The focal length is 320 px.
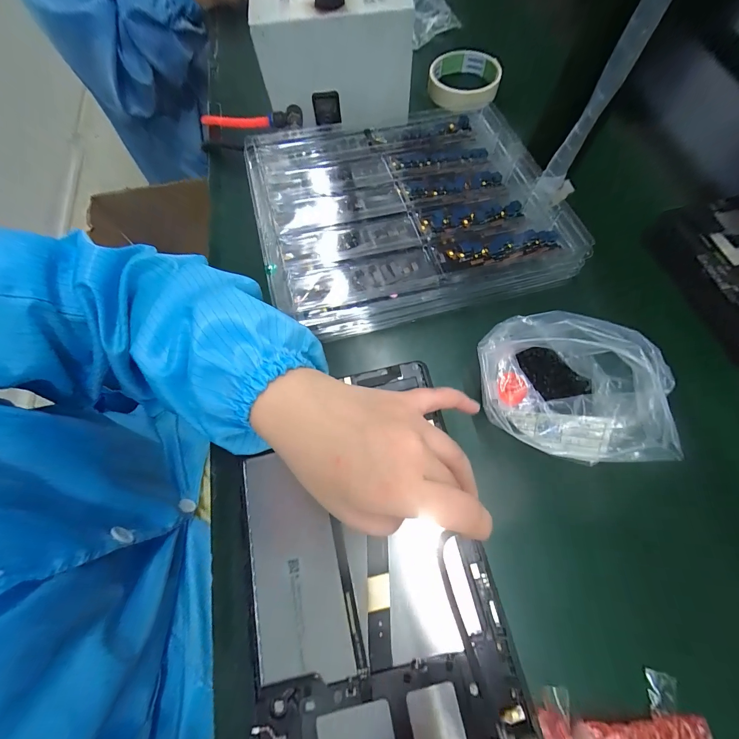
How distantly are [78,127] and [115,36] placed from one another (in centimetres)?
114.0

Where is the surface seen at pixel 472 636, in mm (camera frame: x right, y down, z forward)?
(61, 158, 190)

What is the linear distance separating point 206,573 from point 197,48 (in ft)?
2.683

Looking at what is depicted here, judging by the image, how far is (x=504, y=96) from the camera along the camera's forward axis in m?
0.415

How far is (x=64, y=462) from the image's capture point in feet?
0.752

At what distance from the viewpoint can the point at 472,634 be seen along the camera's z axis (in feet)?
0.626

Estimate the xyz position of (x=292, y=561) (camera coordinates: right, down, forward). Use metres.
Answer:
(-0.050, 0.126, 0.210)

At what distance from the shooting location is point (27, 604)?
0.614 feet

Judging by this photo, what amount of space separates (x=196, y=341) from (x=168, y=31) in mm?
643

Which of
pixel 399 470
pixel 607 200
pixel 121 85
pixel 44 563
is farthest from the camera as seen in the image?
pixel 121 85

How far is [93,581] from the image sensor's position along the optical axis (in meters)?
0.230

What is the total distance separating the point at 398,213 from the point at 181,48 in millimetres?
571

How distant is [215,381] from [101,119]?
170.5 cm

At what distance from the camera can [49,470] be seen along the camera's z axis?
0.712 feet

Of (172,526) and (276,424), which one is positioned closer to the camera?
(276,424)

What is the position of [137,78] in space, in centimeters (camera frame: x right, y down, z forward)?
(-38.9, -48.9, 53.7)

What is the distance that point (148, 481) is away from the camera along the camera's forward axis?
315mm

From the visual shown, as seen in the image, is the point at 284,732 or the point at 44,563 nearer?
the point at 284,732

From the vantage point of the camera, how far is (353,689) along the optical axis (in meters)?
0.184

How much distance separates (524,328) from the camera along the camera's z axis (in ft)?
0.751

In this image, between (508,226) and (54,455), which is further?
(508,226)

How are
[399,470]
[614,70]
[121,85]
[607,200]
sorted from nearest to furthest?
[399,470]
[614,70]
[607,200]
[121,85]
